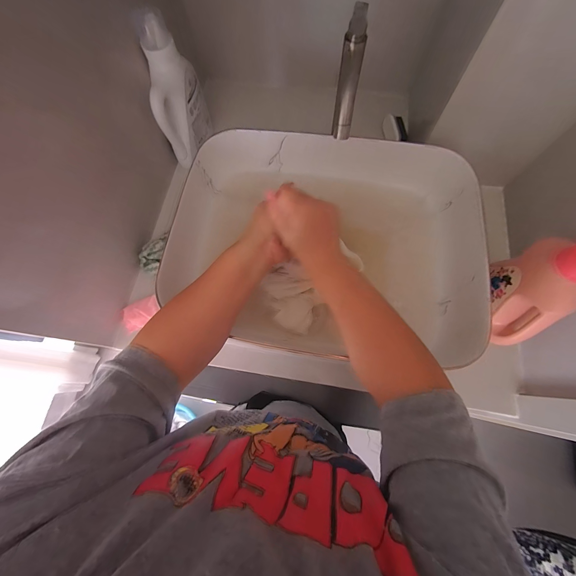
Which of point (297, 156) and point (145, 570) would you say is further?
point (297, 156)

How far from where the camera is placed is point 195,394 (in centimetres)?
65.3

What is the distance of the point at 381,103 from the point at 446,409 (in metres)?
0.700

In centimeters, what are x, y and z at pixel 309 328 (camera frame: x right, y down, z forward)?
(3.7, 7.0, 45.9)

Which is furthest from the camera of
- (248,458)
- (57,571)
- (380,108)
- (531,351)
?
(380,108)

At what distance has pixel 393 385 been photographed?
0.304 m

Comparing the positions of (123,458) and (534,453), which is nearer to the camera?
(123,458)

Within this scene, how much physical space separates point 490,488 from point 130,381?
1.161 feet

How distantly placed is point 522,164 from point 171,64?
2.283 feet

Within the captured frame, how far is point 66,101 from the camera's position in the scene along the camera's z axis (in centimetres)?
45.0

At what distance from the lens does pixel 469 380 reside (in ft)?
1.857

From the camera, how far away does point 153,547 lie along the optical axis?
0.177 meters

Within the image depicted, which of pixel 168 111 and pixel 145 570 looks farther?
pixel 168 111

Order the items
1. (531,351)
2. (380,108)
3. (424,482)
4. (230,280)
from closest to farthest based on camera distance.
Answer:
(424,482) → (230,280) → (531,351) → (380,108)

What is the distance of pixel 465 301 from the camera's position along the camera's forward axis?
42.5 centimetres

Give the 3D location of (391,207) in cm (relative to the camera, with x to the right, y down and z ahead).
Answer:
(19.8, -15.5, 51.8)

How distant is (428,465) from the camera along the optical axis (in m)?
0.242

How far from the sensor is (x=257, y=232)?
0.350 m

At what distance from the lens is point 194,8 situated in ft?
1.891

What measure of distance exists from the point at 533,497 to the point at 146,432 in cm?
143.9

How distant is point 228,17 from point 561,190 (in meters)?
0.756

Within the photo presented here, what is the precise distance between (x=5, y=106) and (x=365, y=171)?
22.34 inches

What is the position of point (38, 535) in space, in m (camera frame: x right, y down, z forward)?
(-0.154, 0.153, 0.167)
